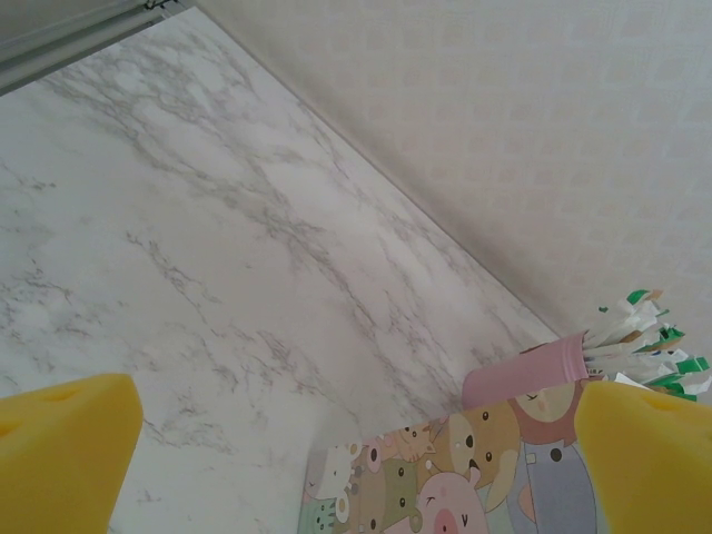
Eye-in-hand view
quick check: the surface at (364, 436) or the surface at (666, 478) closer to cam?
the surface at (666, 478)

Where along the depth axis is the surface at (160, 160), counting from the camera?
roughly 0.415 m

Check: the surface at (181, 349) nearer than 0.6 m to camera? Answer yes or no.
yes

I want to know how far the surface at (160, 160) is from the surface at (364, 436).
roughly 0.331 m

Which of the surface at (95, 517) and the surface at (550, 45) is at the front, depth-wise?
the surface at (95, 517)

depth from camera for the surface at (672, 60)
roughly 0.459 m

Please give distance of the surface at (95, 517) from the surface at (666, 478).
roughly 0.100 m

